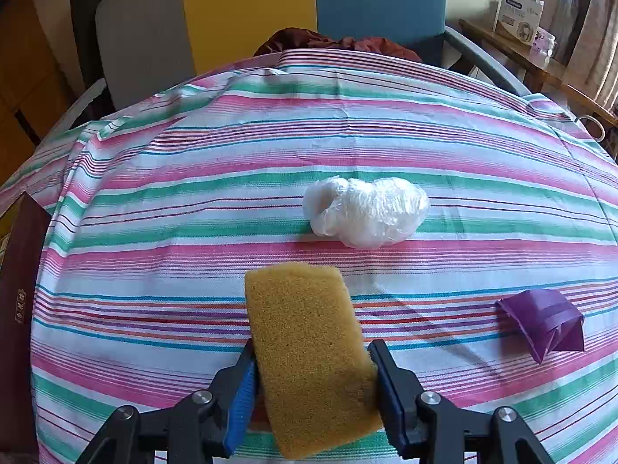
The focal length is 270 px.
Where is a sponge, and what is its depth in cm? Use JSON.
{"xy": [317, 369], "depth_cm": 9.9}
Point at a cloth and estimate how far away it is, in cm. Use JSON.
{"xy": [170, 196], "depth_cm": 19.9}
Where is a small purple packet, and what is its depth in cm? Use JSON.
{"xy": [545, 306], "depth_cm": 11.9}
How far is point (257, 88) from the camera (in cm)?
24.2
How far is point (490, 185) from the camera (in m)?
0.196
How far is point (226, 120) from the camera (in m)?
0.238
